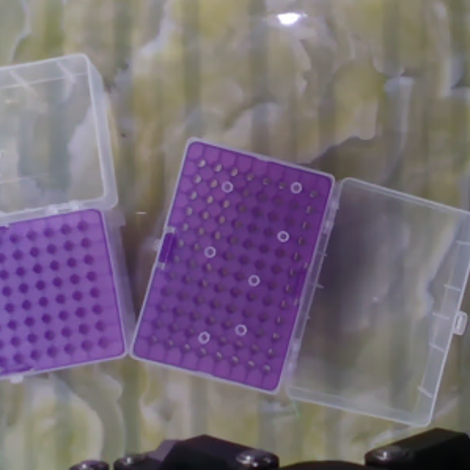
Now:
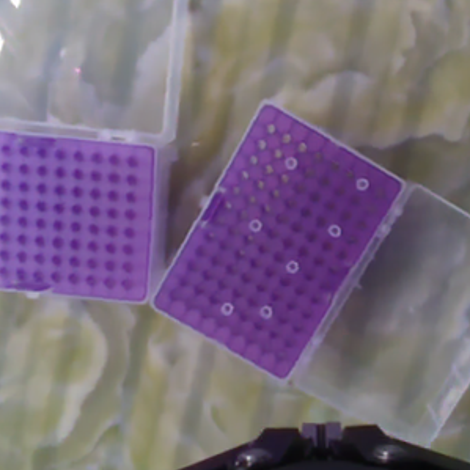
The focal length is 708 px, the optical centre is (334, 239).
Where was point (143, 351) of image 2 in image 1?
[137, 416]
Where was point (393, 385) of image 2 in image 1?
[382, 378]
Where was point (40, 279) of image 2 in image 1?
[20, 361]
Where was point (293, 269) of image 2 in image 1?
[255, 283]
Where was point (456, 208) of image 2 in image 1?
[388, 190]
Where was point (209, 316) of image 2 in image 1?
[189, 350]
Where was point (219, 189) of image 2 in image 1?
[168, 230]
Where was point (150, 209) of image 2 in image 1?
[109, 266]
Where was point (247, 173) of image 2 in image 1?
[191, 208]
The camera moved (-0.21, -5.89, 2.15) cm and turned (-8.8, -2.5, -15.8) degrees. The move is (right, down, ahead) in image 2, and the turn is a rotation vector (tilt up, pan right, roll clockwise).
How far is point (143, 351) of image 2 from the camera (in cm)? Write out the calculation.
Match in image 1: (137, 416)
Lens distortion: small
With the camera's turn undone = (137, 416) rotated by (8.8, 2.5, 15.8) degrees = (149, 250)
Parallax in y = 250 - 351 = -101 px
Pixels from centre = 250 - 239 = 11 px
Depth = (focal length * move down - pixels from centre * move ahead) / parallax = (708 * (-5.89) - 11 * 2.15) / (-101) = (-4170.12 - 23.65) / (-101) = -4193.77 / (-101) = 41.5 cm
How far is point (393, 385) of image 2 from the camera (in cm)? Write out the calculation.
Match in image 1: (382, 378)
Lens distortion: small
With the camera's turn undone = (382, 378) rotated by (8.8, 2.5, 15.8) degrees = (387, 281)
Parallax in y = 281 - 385 = -104 px
Pixels from centre = 281 - 239 = 42 px
Depth = (focal length * move down - pixels from centre * move ahead) / parallax = (708 * (-5.89) - 42 * 2.15) / (-104) = (-4170.12 - 90.3) / (-104) = -4260.42 / (-104) = 41.0 cm
